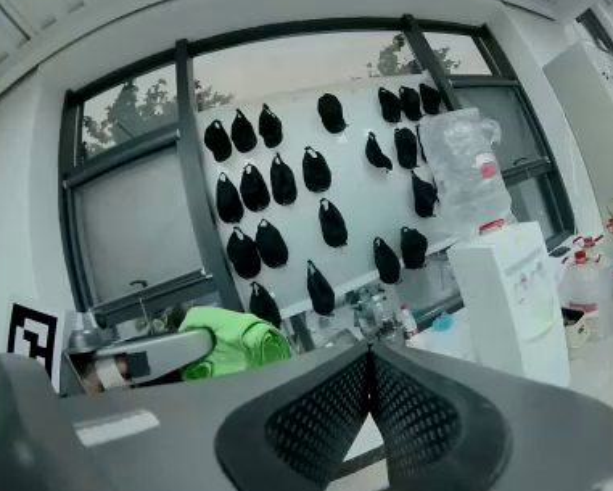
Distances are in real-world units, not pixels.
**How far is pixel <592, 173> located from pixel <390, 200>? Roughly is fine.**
~1644 mm

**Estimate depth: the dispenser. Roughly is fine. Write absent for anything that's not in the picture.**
~624 mm

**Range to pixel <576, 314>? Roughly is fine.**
~751 mm

